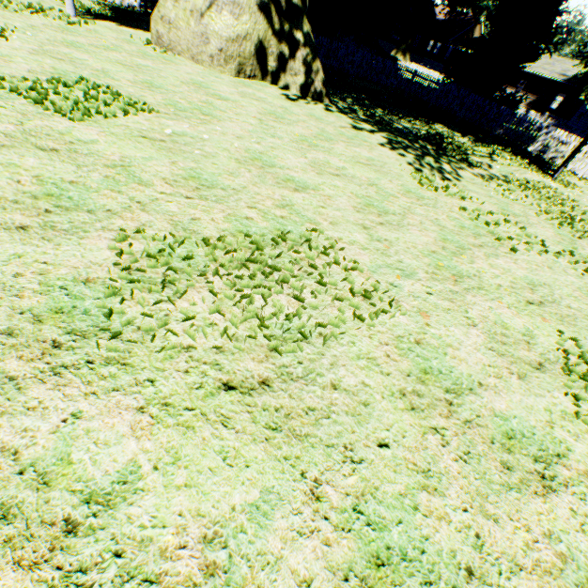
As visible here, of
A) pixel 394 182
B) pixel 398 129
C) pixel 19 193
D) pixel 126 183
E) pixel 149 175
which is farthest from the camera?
pixel 398 129

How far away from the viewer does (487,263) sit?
14.5 feet

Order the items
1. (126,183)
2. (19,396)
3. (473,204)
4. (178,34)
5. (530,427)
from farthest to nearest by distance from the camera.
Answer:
1. (178,34)
2. (473,204)
3. (126,183)
4. (530,427)
5. (19,396)

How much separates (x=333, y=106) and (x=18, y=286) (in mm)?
10592

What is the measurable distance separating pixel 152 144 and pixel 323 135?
13.6ft

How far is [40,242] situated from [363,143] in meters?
7.19

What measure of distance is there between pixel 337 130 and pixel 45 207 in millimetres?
6952

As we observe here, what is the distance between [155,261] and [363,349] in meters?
1.87

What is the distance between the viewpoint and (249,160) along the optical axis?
4.70 meters

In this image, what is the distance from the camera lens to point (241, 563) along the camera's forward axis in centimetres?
136

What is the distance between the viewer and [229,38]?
26.7 ft

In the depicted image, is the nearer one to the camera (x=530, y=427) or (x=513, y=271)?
(x=530, y=427)

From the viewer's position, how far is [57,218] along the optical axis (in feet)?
8.53

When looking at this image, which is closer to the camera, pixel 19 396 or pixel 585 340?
pixel 19 396

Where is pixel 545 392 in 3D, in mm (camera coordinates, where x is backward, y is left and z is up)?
(-2756, -2289, -894)

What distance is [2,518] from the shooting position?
4.10 feet

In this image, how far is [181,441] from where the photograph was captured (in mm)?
1638

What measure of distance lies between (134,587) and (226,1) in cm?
1101

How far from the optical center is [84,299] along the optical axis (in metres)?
2.10

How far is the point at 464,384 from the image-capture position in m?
2.54

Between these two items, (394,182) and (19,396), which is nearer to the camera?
(19,396)

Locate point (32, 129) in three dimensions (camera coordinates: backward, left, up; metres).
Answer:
(-3.55, 3.11, 1.96)

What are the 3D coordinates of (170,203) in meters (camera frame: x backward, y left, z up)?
(-3.25, 1.34, 0.98)
